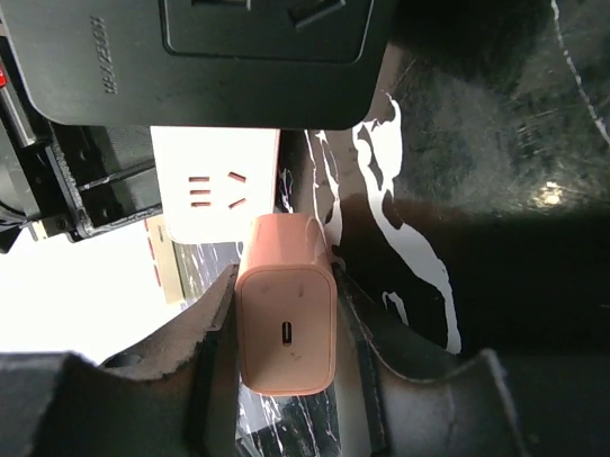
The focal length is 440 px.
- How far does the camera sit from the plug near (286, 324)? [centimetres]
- About 12 cm
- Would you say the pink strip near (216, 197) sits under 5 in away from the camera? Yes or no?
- No
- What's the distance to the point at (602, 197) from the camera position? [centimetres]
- About 7 cm
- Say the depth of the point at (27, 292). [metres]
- About 0.74 m
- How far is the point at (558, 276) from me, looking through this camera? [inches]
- About 3 in
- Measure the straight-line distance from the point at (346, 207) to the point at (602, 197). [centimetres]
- About 8 cm
